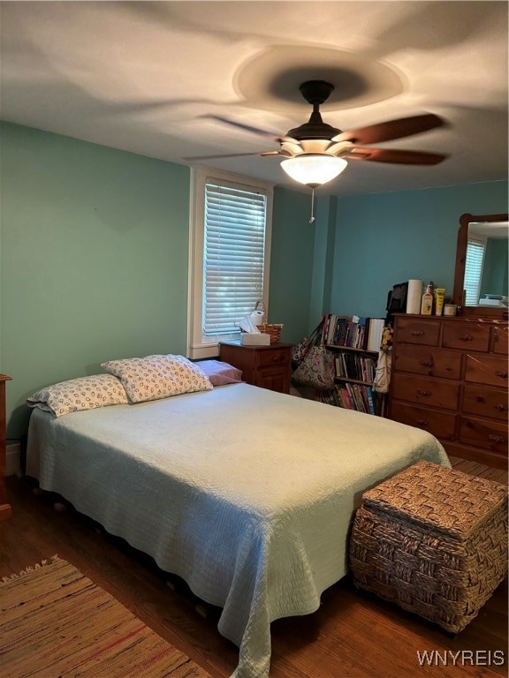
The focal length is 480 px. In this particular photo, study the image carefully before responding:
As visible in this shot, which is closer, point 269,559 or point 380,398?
point 269,559

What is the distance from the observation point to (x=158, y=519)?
2.12 metres

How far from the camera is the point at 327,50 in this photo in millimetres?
1802

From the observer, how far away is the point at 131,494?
2.25 m

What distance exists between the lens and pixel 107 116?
8.67ft

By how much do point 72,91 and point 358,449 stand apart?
2239 mm

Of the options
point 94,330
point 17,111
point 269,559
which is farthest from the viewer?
point 94,330

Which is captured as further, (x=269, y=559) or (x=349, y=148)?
(x=349, y=148)

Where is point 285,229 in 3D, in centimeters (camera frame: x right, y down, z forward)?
(31, -109, 476)

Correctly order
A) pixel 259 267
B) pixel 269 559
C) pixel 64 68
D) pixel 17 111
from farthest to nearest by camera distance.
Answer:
pixel 259 267 → pixel 17 111 → pixel 64 68 → pixel 269 559

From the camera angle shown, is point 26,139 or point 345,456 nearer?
point 345,456

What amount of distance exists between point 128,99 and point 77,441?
5.89ft

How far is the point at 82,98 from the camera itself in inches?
93.7

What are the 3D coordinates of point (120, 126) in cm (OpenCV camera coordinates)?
(-79, -126, 282)

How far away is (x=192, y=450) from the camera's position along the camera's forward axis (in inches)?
90.0

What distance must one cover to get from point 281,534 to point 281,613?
304 millimetres

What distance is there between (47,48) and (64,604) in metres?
2.28

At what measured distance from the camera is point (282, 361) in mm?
4250

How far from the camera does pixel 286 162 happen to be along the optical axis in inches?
87.3

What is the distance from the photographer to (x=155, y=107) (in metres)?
2.46

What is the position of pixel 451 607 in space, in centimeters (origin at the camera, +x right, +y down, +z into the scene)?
(77, 105, 185)

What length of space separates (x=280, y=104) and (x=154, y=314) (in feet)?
6.38

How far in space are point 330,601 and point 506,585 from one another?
0.90 metres
